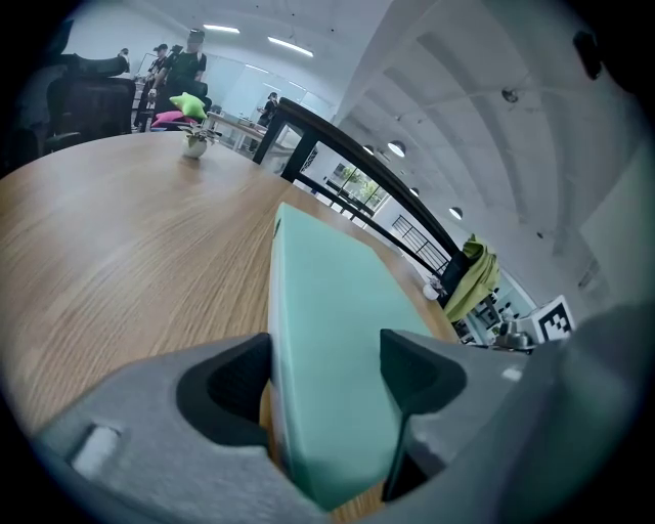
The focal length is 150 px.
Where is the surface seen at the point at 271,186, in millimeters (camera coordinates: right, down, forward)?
(-154, -198, 393)

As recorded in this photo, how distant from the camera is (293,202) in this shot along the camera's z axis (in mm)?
400

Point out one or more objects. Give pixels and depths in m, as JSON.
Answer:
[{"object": "board", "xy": [337, 337], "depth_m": 0.090}]

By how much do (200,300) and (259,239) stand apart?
122 millimetres

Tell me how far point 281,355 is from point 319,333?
0.085 feet

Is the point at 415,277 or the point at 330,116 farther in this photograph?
the point at 330,116

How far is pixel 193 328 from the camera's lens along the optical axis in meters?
0.09

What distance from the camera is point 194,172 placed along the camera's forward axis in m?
0.23

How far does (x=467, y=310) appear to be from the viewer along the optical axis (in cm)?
77.5

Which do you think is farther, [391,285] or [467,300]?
[467,300]

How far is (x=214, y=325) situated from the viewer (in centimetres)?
10.3

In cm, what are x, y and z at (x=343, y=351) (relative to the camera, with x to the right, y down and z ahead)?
(1.0, 5.6, 8.3)

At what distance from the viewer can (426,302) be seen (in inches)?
18.16

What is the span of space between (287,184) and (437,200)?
7644 millimetres

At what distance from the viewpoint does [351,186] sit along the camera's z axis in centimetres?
700.0

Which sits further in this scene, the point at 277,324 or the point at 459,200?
the point at 459,200

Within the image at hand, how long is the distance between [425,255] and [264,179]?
7.28 meters

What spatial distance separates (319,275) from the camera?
0.11 metres
